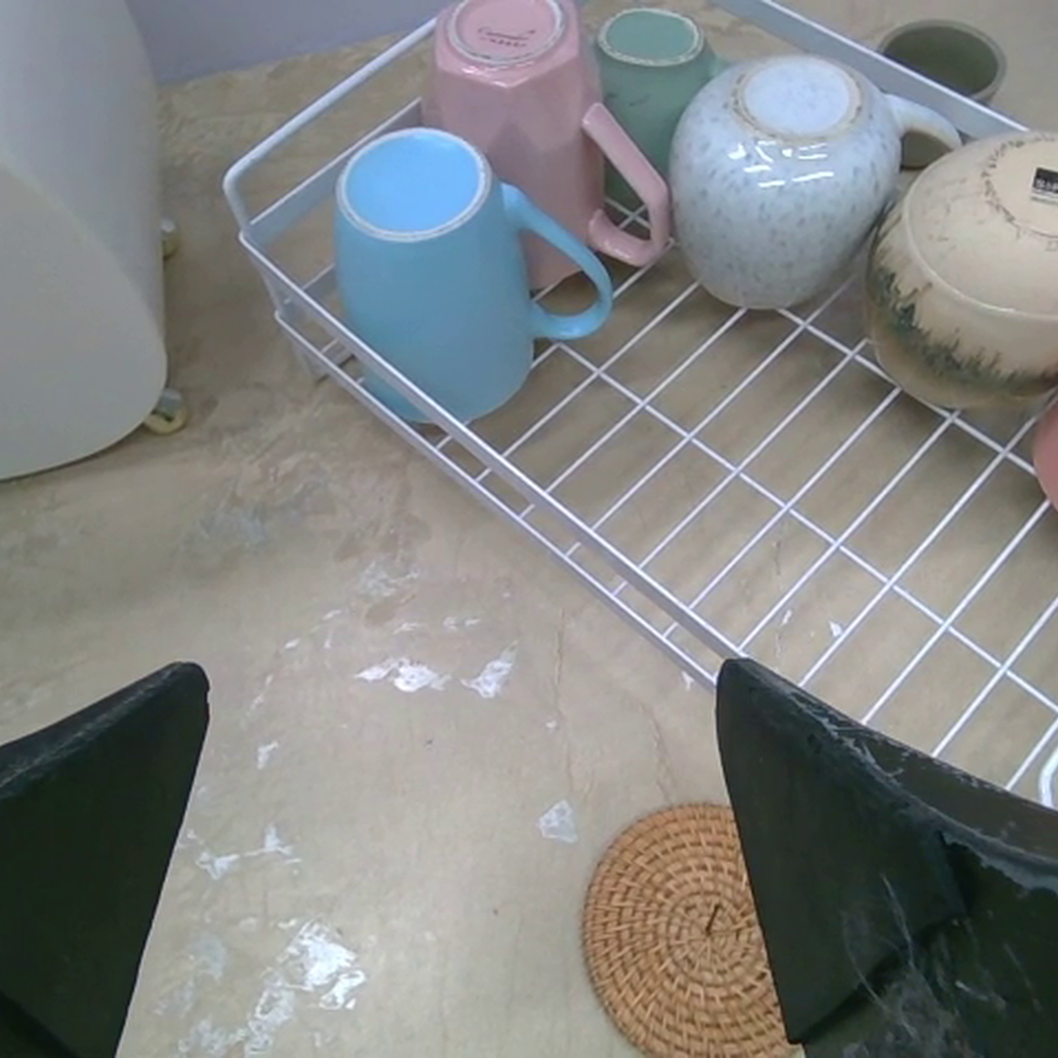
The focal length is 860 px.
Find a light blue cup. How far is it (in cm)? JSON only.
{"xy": [435, 287], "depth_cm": 32.3}
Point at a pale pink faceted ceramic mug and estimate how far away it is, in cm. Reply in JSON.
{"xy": [512, 87], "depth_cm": 33.0}
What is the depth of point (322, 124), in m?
0.546
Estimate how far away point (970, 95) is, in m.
0.467
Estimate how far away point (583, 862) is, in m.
0.356
